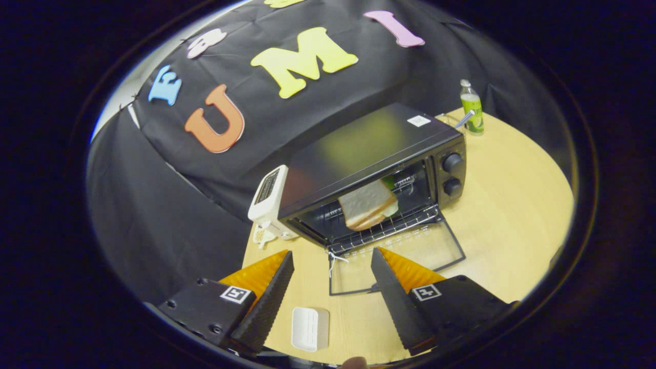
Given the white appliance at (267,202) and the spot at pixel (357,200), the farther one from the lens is the white appliance at (267,202).
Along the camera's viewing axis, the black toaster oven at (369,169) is 8.7 inches out.
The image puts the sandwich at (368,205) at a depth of 11.3 inches.
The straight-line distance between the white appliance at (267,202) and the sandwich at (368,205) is 9.5 inches.
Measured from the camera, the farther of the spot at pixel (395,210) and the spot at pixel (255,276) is the spot at pixel (395,210).
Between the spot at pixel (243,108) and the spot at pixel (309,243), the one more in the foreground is the spot at pixel (309,243).
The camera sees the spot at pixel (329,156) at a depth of 12.1 inches.
